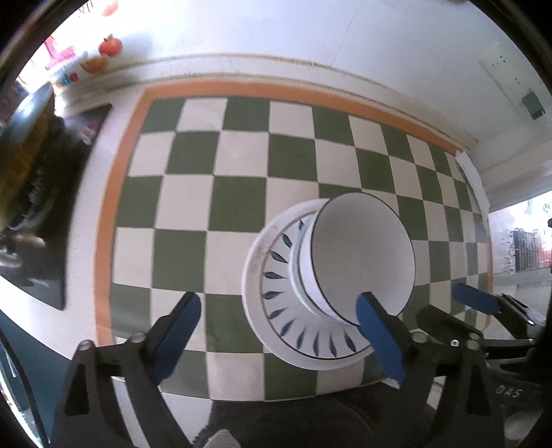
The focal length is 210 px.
> Report the depth value at point (165, 285).
Approximately 24.2 cm
> Depth order question: does point (128, 129) come after point (343, 107) going away from the camera? True or false?
False
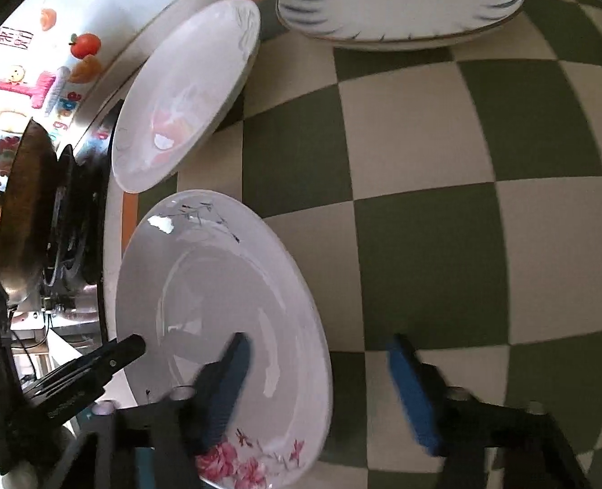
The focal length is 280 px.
> Report the depth value at point (131, 219).
Approximately 26.0 cm
> Depth order question: does point (304, 196) come after point (484, 384) going away from the camera? True or false?
True
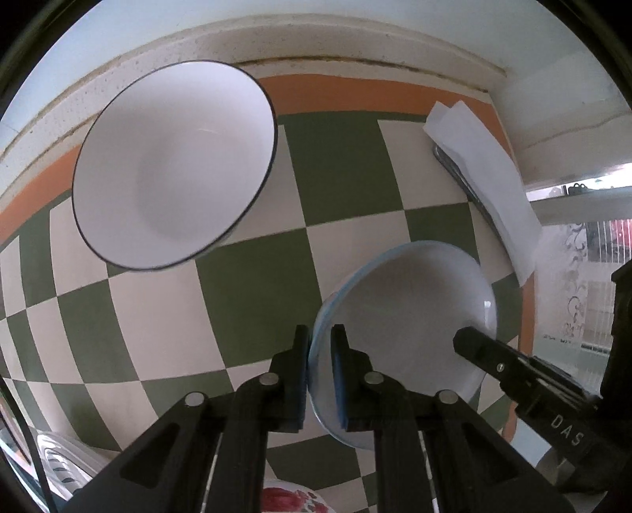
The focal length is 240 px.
> Report the depth value at point (334, 420).
Approximately 10.8 cm
